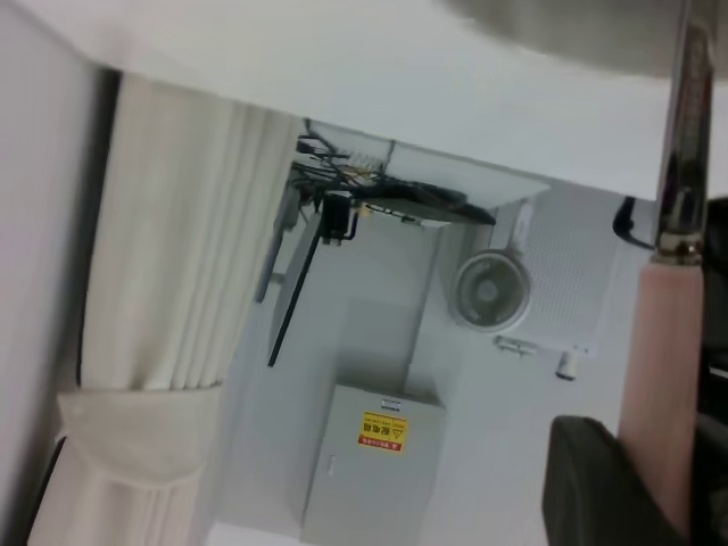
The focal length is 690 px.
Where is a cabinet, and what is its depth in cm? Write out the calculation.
Pixel: (371, 465)
Endpoints: (318, 459), (432, 487)
Size in the image = √((432 - 318)² + (487 - 459)²) = 117 px
Physical size ≈ 56.6 cm
Depth = focal length · physical size / size in the image = 690 · 56.6 / 117 = 333.8 cm
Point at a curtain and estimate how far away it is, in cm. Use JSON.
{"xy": [172, 329], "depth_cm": 74.3}
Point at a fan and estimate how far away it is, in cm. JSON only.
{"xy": [490, 290], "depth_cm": 291.3}
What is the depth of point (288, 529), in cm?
343.0
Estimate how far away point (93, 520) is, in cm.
77.3
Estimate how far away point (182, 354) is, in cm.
76.3
